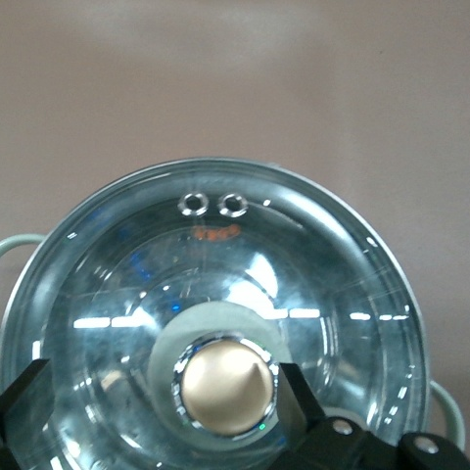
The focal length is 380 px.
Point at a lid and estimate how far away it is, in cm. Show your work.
Pixel: (197, 255)
Edge pixels: (6, 315), (418, 312)
Apparent size = √((418 - 6)² + (315 - 312)²) = 412 px
Real size ≈ 22.0 cm
Distance = focal length · real size / apparent size = 380 · 22.0 / 412 = 20.3 cm
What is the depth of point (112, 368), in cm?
21.3
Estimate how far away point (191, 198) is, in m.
0.217
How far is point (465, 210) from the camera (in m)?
0.368
